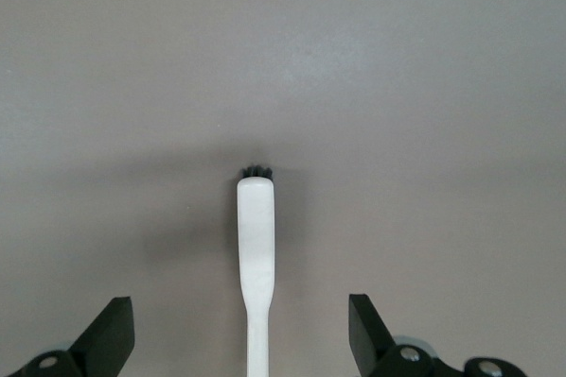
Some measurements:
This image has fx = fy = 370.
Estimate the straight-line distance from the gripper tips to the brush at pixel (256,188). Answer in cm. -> Close to 21.3 centimeters.
